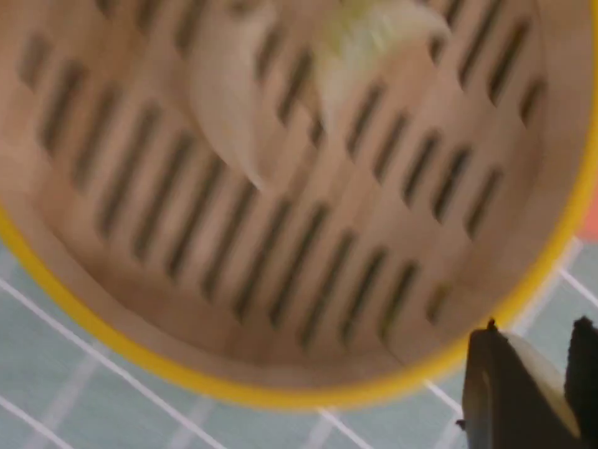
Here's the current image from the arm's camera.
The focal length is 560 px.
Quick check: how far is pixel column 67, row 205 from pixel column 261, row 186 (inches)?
~2.8 inches
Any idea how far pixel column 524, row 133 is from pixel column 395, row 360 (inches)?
~4.0 inches
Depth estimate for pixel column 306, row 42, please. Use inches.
~8.6 inches
